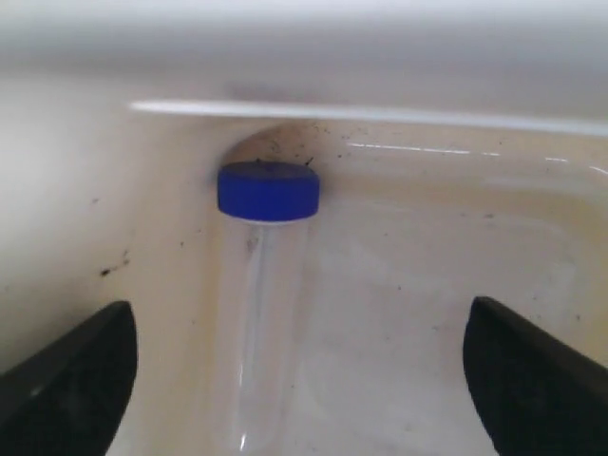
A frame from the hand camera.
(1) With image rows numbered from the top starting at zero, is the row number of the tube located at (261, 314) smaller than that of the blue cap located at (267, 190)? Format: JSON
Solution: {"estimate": "no"}
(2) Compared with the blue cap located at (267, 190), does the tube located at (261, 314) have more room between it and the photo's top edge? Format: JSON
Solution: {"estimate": "yes"}
